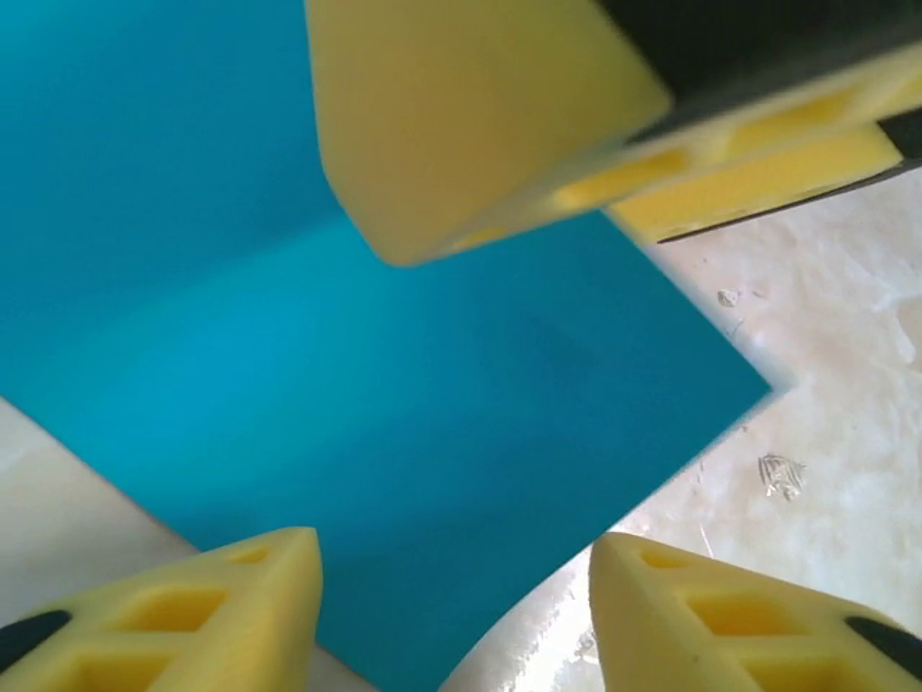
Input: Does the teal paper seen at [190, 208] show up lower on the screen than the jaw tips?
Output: No
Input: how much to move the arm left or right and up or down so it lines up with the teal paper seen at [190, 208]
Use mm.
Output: Left: 59 mm; up: 46 mm
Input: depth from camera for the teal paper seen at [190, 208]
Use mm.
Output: 124 mm
